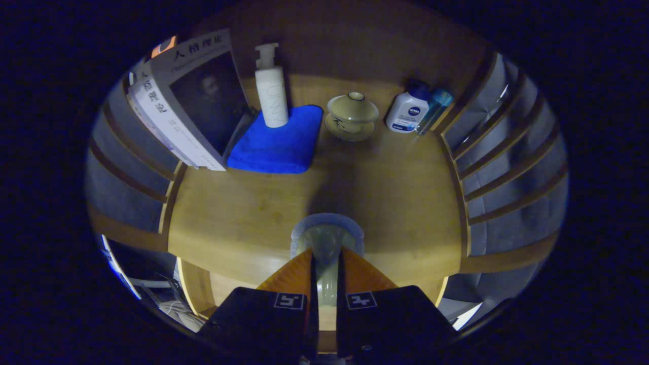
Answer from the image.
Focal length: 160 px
<question>What depth would a depth sensor at the camera report for the point at (x=374, y=255)? [m]</question>
<answer>Roughly 0.193 metres.</answer>
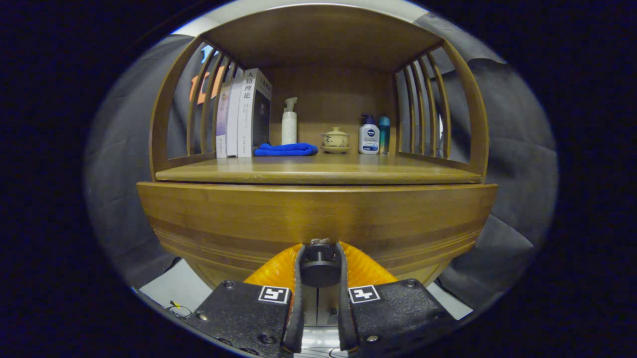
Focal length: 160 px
<question>What depth would a depth sensor at the camera report for the wooden cabinet at (x=318, y=223)? [m]</question>
<answer>Roughly 0.142 metres.</answer>
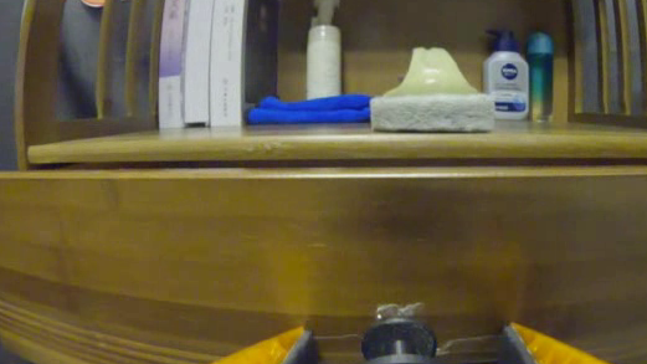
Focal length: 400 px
<question>What depth would a depth sensor at the camera report for the folded blue cloth at (x=311, y=109)? [m]</question>
<answer>Roughly 0.408 metres.</answer>
